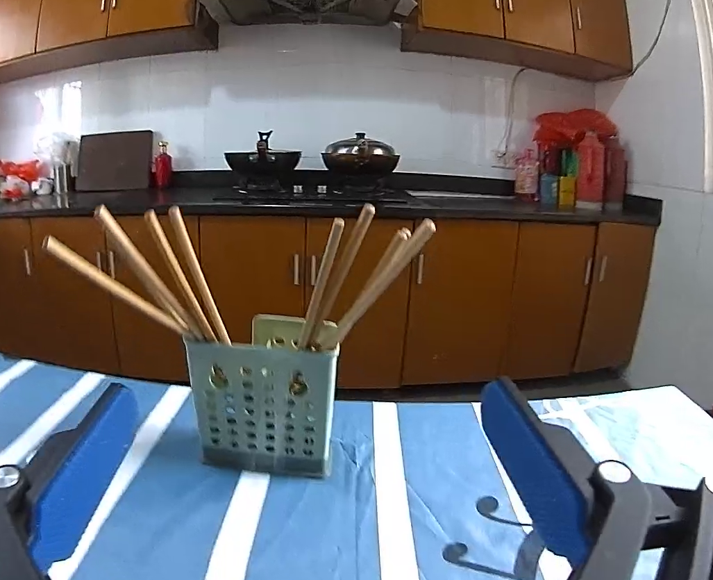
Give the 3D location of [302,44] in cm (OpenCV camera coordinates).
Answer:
(-23.4, -115.8, 178.5)

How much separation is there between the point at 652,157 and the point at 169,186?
229.9 centimetres

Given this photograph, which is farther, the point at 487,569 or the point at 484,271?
the point at 484,271

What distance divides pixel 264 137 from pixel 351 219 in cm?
49.8

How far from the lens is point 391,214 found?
1.481m

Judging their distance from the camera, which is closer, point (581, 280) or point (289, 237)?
point (289, 237)

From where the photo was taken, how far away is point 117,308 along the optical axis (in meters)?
1.486

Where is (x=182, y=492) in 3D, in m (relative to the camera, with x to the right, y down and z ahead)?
(-0.157, 0.193, 0.346)

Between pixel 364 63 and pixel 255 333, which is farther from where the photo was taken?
pixel 364 63

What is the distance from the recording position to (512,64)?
1.871 metres

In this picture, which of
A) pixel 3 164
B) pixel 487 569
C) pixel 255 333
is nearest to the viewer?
pixel 487 569

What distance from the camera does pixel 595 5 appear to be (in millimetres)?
1470

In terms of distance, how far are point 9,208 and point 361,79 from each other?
1738 mm

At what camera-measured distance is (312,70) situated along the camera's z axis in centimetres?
182.5

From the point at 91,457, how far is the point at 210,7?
192.5cm

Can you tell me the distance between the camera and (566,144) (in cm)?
181.7

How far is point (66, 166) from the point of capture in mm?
1765

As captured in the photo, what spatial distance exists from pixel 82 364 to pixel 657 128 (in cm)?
276.4

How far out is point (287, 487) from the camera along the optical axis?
14.84 inches

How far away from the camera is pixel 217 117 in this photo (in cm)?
184.5

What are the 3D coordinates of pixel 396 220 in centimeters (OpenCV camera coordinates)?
(14.0, -24.2, 148.9)

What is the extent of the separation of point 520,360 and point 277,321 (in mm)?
1535

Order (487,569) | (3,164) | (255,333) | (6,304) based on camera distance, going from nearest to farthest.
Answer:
1. (487,569)
2. (255,333)
3. (6,304)
4. (3,164)
